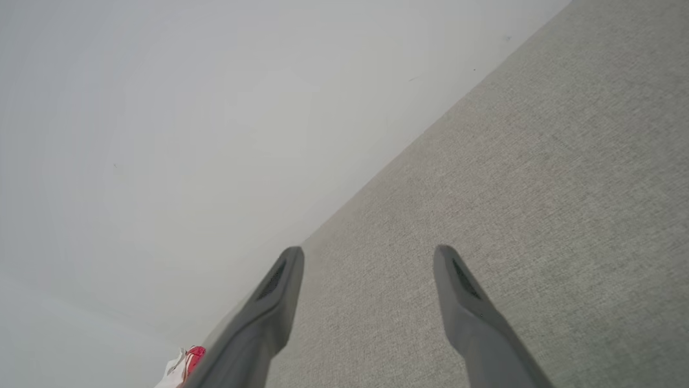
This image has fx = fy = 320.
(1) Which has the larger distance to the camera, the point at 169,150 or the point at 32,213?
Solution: Looks like the point at 32,213.
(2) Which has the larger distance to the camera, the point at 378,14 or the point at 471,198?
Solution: Looks like the point at 378,14.
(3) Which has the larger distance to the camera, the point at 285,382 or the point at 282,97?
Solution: Looks like the point at 282,97.
